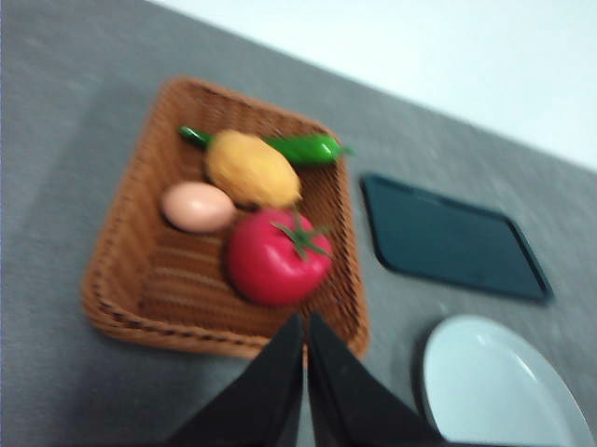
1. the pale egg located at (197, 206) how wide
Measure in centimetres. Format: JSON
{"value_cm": 4.3}
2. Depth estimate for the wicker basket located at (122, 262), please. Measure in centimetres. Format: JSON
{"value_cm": 29.0}
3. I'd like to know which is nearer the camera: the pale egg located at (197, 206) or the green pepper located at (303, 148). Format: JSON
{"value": "pale egg"}
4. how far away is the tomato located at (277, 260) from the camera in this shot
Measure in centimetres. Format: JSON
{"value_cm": 30.5}
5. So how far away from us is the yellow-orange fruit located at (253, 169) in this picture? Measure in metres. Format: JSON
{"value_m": 0.377}
